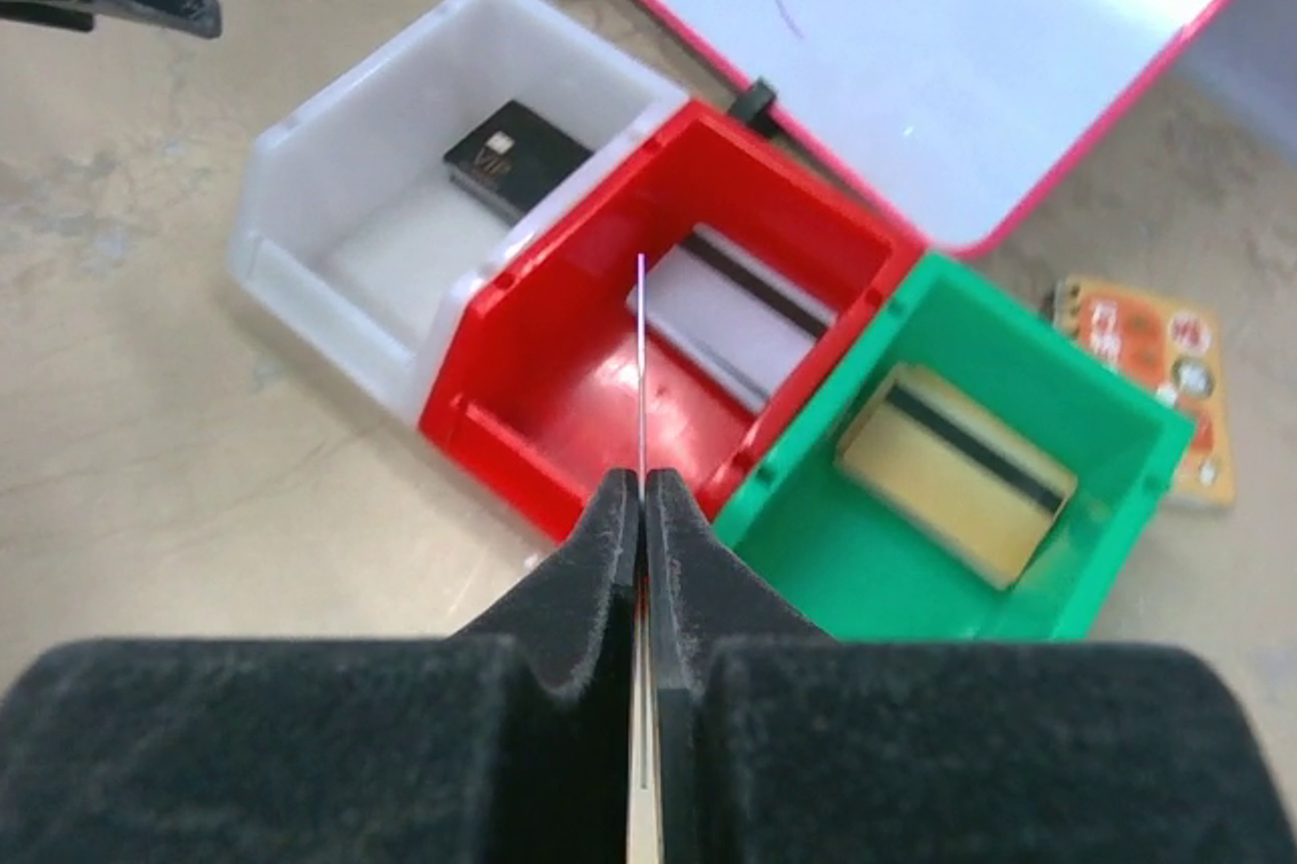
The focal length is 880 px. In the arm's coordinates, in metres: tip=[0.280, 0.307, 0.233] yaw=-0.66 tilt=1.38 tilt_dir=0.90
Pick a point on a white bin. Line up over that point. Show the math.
White bin: at (369, 248)
Where the gripper would land: (616, 695)
Gap right in the picture ≈ -0.124 m
Gap up in the picture ≈ 0.206 m
Picture right, in the arm's axes = (cos(yaw), sin(yaw)) = (cos(-0.66), sin(-0.66)) = (0.790, -0.613)
Picture up, in the arm's axes = (-sin(yaw), cos(yaw)) = (0.613, 0.790)
Move = gap right × picture right + gap up × picture up = -0.124 × (0.790, -0.613) + 0.206 × (0.613, 0.790) = (0.028, 0.239) m
Goal = tip + move = (0.280, 0.307) + (0.028, 0.239) = (0.308, 0.546) m
Length of the move = √(0.028² + 0.239²) = 0.241 m
Lined up to begin with (within 0.02 m)? 0.241 ≥ 0.02, so no
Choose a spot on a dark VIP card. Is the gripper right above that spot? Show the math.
Dark VIP card: at (518, 154)
Where the gripper would land: (616, 695)
Gap right in the picture ≈ -0.053 m
Gap up in the picture ≈ 0.255 m
Picture right, in the arm's axes = (cos(yaw), sin(yaw)) = (cos(-0.66), sin(-0.66)) = (0.790, -0.613)
Picture up, in the arm's axes = (-sin(yaw), cos(yaw)) = (0.613, 0.790)
Move = gap right × picture right + gap up × picture up = -0.053 × (0.790, -0.613) + 0.255 × (0.613, 0.790) = (0.114, 0.234) m
Goal = tip + move = (0.280, 0.307) + (0.114, 0.234) = (0.394, 0.541) m
Length of the move = √(0.114² + 0.234²) = 0.260 m
Lined up (within 0.02 m)? 0.260 ≥ 0.02, so no
